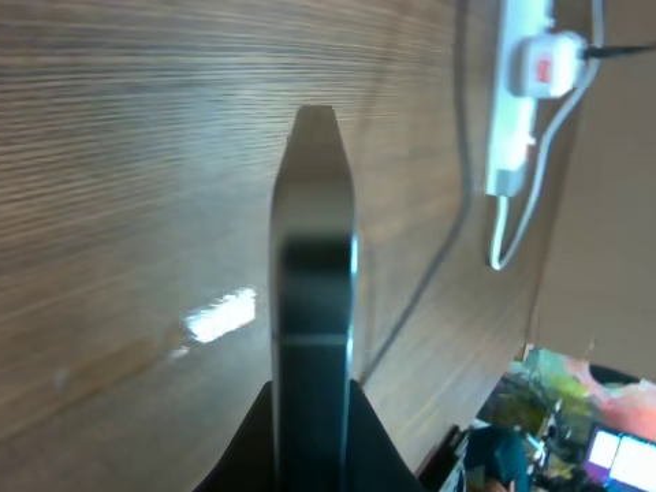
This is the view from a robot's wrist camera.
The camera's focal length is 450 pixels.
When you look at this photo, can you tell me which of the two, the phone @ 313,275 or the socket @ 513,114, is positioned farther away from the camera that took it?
socket
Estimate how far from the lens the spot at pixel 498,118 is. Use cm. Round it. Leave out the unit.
42
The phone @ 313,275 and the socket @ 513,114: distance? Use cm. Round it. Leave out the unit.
41
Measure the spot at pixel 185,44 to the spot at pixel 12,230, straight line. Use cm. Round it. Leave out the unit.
8
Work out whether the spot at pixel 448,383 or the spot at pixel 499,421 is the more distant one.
spot at pixel 499,421
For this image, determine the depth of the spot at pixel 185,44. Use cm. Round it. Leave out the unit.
15
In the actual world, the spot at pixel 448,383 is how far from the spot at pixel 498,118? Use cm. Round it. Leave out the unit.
30
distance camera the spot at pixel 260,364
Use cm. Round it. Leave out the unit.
23
